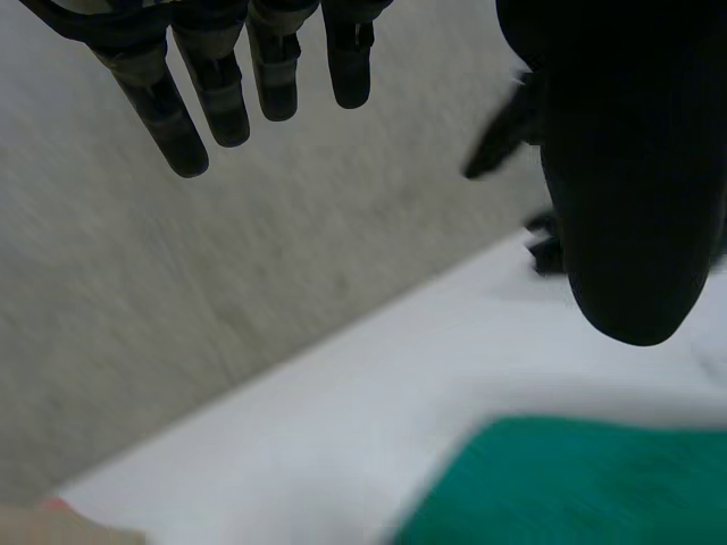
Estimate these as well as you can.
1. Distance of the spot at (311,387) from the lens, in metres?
The depth is 0.560 metres.
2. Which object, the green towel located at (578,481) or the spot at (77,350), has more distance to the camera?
The spot at (77,350) is the more distant one.
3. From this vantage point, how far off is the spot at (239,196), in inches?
It's roughly 26.0 inches from the lens.
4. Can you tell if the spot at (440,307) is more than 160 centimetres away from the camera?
No.
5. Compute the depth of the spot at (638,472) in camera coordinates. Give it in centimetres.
24.8 centimetres.
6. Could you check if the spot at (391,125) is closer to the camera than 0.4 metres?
No.
